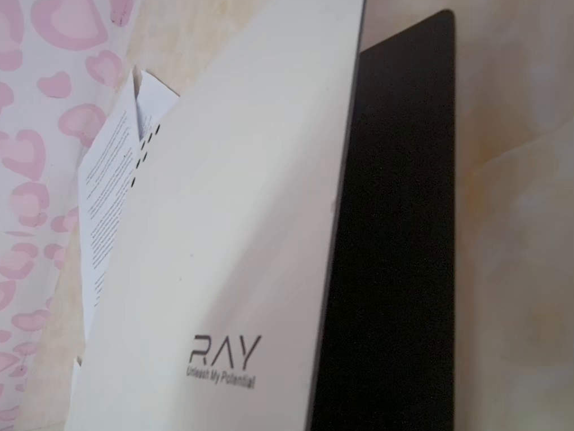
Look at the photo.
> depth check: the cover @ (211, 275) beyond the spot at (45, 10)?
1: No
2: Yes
1: No
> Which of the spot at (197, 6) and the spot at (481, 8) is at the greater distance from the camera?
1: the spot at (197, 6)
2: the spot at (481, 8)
1: the spot at (197, 6)
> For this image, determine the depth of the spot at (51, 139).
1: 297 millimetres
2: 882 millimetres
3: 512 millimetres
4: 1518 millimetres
3: 512 millimetres
